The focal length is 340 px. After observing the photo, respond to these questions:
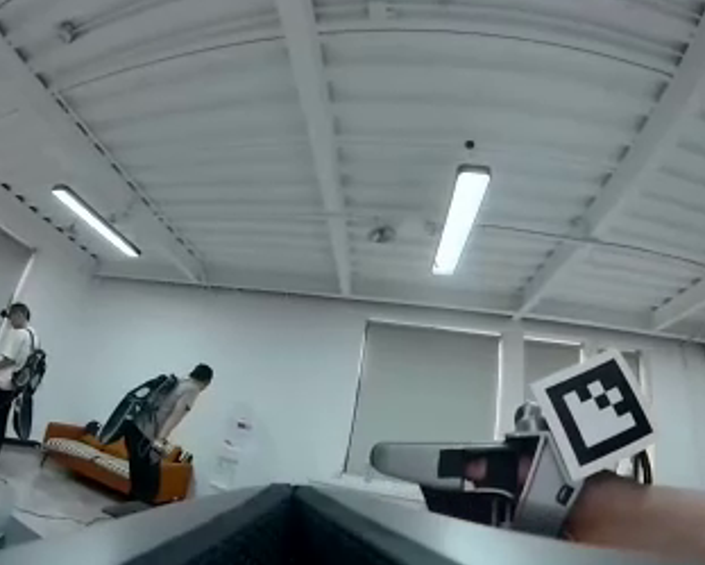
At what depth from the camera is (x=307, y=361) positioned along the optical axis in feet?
12.412

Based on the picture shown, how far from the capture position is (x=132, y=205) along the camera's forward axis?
2.888 metres

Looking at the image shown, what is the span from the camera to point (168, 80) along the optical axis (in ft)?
5.994

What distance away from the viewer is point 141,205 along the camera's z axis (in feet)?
9.804

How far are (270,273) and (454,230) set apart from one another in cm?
244.0

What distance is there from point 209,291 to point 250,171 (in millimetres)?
2196

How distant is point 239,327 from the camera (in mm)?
3970

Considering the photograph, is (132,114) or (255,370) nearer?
(132,114)

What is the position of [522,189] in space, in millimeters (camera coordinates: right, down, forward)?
(1229, -679, 2415)

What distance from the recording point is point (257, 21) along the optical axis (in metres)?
1.525

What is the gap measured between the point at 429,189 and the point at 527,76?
1060 millimetres

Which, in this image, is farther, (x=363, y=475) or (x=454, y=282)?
(x=454, y=282)

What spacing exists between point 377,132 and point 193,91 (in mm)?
1192

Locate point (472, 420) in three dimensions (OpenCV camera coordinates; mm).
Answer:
(1355, 1478, 3550)

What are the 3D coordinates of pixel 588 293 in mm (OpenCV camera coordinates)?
(2607, 69, 3539)

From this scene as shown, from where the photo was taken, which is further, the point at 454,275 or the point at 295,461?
the point at 454,275

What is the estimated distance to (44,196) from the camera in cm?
295.9

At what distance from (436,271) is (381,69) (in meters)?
1.666

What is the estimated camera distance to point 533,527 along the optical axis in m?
0.181

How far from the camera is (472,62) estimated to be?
1653mm

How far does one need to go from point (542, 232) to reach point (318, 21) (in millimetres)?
2103
